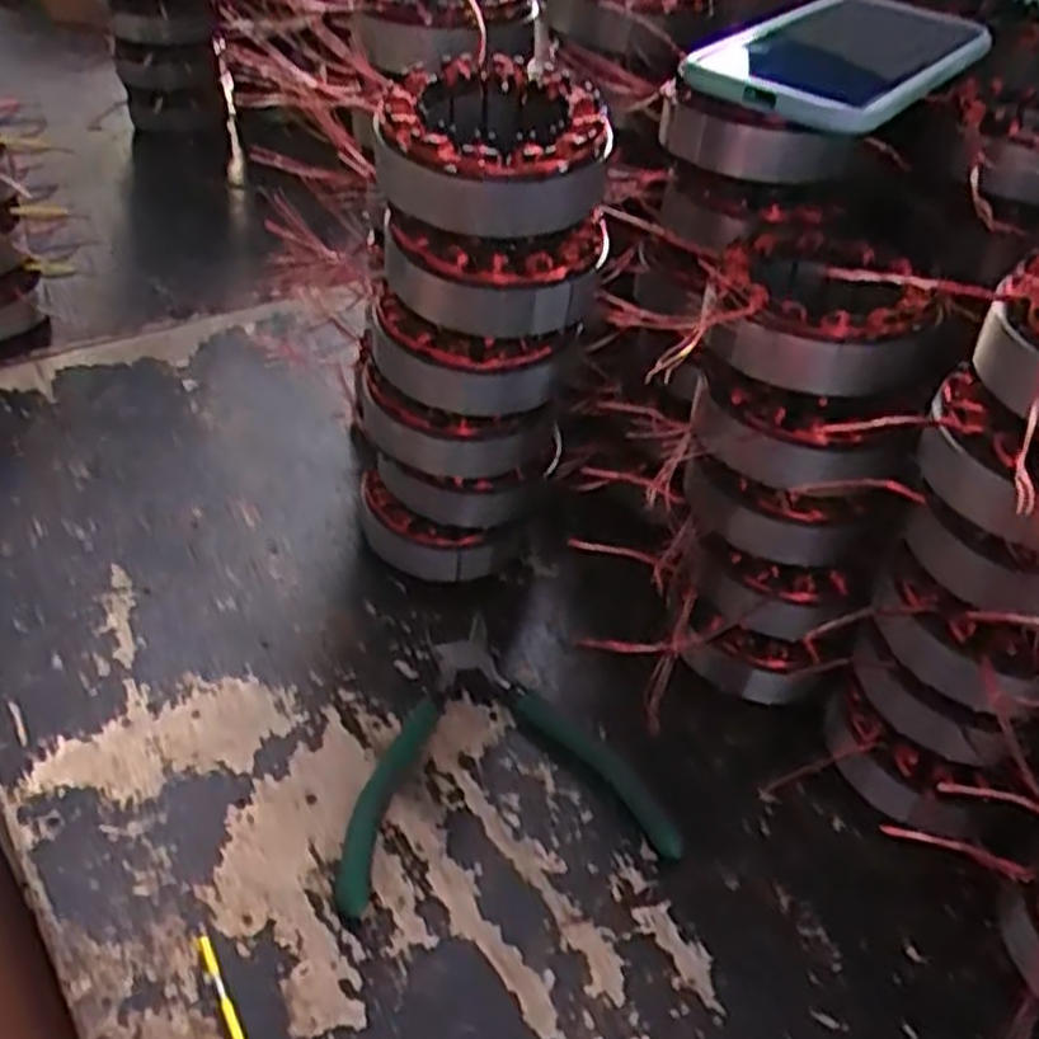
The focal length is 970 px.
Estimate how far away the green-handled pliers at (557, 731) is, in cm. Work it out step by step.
Opposite edges: (341, 846), (683, 846)
Real size across the view: about 14.7 cm
Size in pixels = 683 - 341 = 342 px
Depth = focal length * real size / size in pixels = 970 * 14.7 / 342 = 41.7 cm
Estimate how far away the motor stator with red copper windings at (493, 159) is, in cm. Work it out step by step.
Opposite edges: (374, 148), (611, 147)
Real size across the view: about 9.1 cm
Size in pixels = sqrt((611 - 374)^2 + (148 - 147)^2) = 237 px
Depth = focal length * real size / size in pixels = 970 * 9.1 / 237 = 37.2 cm
